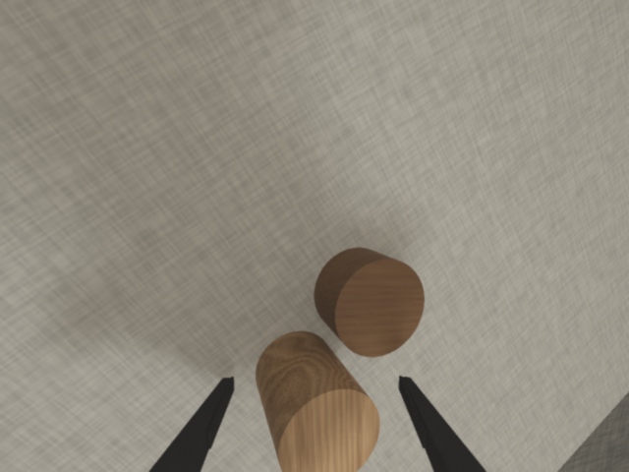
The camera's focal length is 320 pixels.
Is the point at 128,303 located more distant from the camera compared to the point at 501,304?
no
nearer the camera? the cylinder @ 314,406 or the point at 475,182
cylinder @ 314,406
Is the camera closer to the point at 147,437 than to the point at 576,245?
yes
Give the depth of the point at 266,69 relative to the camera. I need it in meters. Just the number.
0.124
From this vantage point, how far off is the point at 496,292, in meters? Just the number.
0.187
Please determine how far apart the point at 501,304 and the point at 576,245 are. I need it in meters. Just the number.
0.068
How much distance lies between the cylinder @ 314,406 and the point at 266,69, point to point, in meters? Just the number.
0.124
